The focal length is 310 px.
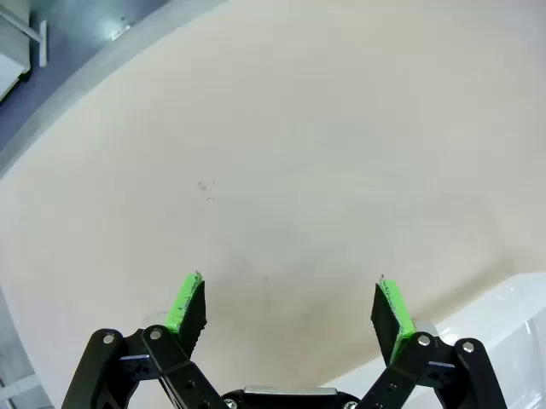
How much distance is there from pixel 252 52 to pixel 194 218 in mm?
160

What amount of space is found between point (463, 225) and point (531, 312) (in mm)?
116

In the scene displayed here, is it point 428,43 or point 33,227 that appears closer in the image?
point 428,43

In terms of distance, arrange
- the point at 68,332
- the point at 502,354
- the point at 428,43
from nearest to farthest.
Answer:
the point at 502,354
the point at 428,43
the point at 68,332

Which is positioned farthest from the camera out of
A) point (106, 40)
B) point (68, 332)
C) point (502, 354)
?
point (106, 40)

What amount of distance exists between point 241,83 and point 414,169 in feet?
0.540

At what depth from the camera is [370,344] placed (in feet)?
0.725

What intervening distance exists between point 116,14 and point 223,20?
1.357 metres

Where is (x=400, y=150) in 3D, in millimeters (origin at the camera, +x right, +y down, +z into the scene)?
(103, -47, 233)

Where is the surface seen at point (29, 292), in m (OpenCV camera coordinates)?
(-0.290, 0.100, 0.277)

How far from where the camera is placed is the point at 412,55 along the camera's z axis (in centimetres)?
23.8

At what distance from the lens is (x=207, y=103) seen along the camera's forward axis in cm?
26.2

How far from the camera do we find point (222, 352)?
0.780 ft

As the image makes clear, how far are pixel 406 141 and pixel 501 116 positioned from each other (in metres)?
0.106

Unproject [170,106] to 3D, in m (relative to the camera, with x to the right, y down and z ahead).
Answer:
(-0.096, -0.095, 0.268)

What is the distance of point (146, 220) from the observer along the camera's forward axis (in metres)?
0.259

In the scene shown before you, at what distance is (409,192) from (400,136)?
0.047 meters

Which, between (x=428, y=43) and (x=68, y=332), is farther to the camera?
(x=68, y=332)

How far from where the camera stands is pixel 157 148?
26.5 cm

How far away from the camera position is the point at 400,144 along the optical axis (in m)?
0.233

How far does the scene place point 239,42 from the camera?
0.265 metres

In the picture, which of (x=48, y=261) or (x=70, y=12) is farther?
(x=70, y=12)

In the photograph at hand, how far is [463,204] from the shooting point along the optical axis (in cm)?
22.0
